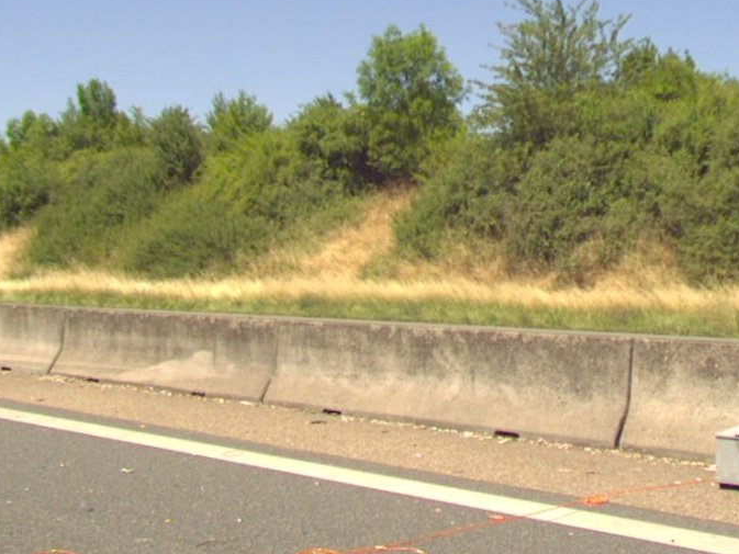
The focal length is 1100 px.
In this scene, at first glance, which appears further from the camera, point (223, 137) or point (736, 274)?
point (223, 137)

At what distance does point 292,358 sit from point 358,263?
99.6ft

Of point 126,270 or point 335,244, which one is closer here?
point 335,244

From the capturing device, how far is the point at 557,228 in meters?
34.2

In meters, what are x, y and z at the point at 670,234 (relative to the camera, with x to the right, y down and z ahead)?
(9.02, -1.24, 32.20)

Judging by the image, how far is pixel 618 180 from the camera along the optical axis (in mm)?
35033

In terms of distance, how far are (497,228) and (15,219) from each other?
39371 mm

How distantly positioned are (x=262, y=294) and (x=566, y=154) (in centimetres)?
1128

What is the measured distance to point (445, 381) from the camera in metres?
9.21

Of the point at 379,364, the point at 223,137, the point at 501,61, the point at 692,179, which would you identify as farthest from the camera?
the point at 223,137

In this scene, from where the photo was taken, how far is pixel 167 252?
46.9 m

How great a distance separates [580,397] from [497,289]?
26.8m

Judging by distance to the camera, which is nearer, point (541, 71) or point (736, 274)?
point (736, 274)

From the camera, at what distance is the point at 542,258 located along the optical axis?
112 feet

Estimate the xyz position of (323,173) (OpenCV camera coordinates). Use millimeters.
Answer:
(-1887, -4254, 46574)

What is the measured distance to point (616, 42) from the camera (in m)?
39.7

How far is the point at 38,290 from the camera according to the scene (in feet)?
160

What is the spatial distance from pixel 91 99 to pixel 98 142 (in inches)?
159

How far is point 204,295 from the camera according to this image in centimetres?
4090

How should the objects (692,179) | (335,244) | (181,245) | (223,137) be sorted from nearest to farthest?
(692,179), (335,244), (181,245), (223,137)

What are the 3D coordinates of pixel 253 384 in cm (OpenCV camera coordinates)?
(-111, 102, 1088)

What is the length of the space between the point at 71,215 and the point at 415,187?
19307mm

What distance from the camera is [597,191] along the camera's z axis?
3559 centimetres
